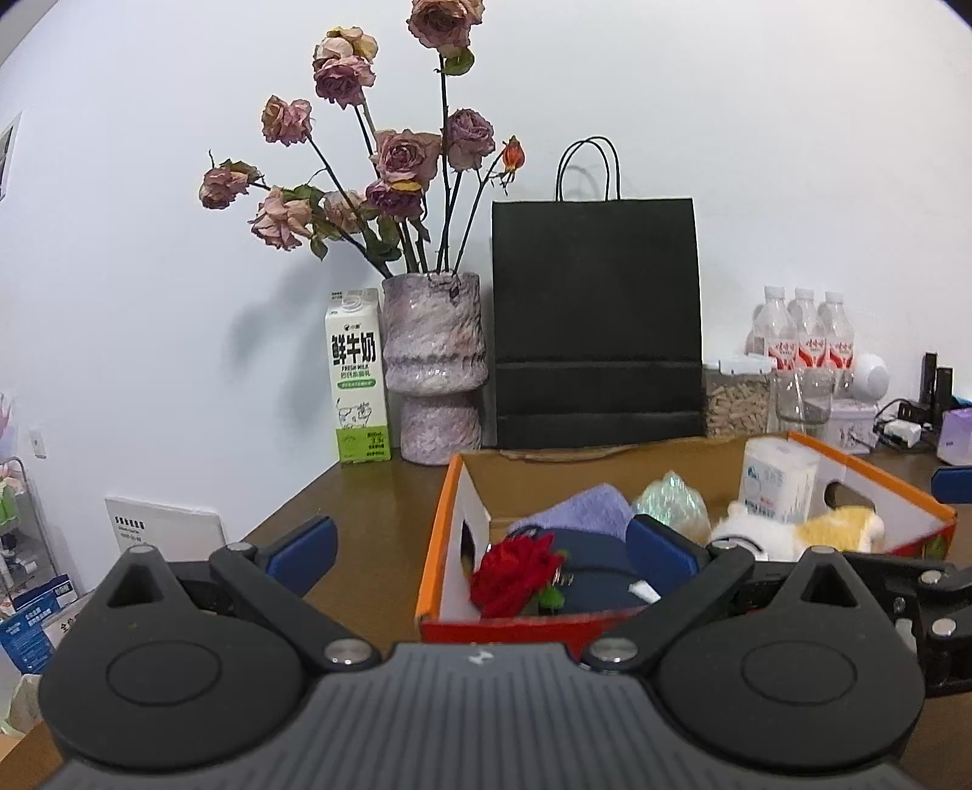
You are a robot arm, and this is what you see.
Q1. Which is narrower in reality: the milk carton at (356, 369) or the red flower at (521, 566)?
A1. the red flower

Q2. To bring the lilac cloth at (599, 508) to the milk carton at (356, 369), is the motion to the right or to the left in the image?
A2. left

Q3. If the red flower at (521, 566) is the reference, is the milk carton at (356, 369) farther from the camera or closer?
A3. farther

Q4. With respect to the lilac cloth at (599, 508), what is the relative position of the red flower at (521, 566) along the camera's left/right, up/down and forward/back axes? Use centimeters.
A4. left by 7.4cm, then down by 0.1cm, then back by 12.6cm

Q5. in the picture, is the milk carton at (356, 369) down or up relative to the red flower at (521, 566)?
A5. up

